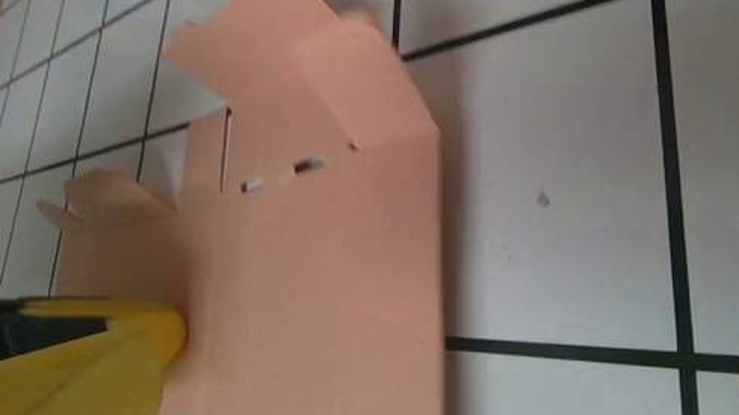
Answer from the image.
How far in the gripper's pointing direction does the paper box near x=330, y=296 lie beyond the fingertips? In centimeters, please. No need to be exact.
10 cm

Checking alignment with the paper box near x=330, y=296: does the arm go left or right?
left

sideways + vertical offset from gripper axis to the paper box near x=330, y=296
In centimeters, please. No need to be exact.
left 4 cm; down 8 cm

